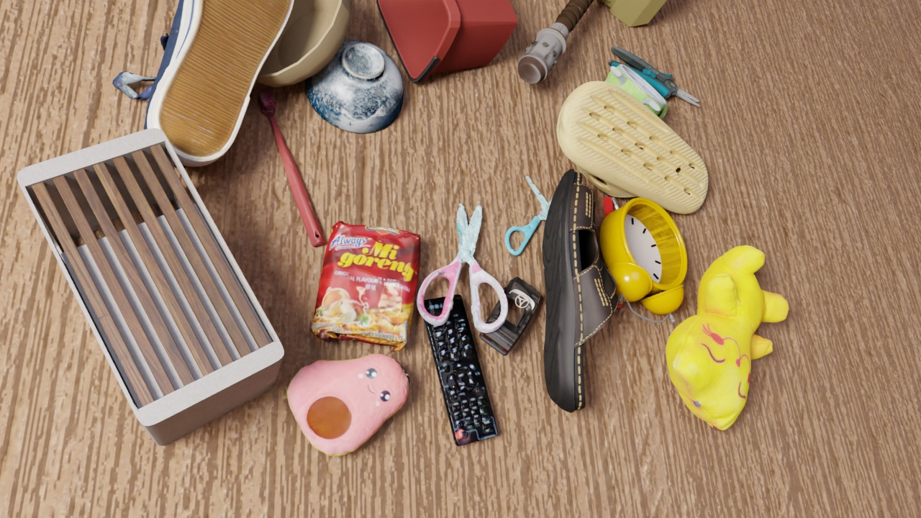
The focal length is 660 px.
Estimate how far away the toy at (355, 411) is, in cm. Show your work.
Edge pixels: (287, 395), (408, 395)
Real size across the line of sight ~ 11.3 cm
Size in pixels = 408 - 287 = 121 px
Distance from the camera = focal length * real size / size in pixels = 660 * 11.3 / 121 = 61.6 cm
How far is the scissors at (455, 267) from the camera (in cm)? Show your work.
Edge pixels: (479, 205), (479, 332)
Real size across the line of sight ~ 13.7 cm
Size in pixels = 332 - 205 = 127 px
Distance from the camera = focal length * real size / size in pixels = 660 * 13.7 / 127 = 71.2 cm
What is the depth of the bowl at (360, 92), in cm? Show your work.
Edge pixels: (306, 86), (404, 86)
Real size across the line of sight ~ 11.1 cm
Size in pixels = 404 - 306 = 98 px
Distance from the camera = focal length * real size / size in pixels = 660 * 11.1 / 98 = 74.8 cm
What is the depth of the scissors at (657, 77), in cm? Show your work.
Edge pixels: (614, 46), (700, 106)
Real size across the line of sight ~ 14.5 cm
Size in pixels = sqrt((700 - 614)**2 + (106 - 46)**2) = 105 px
Distance from the camera = focal length * real size / size in pixels = 660 * 14.5 / 105 = 91.1 cm
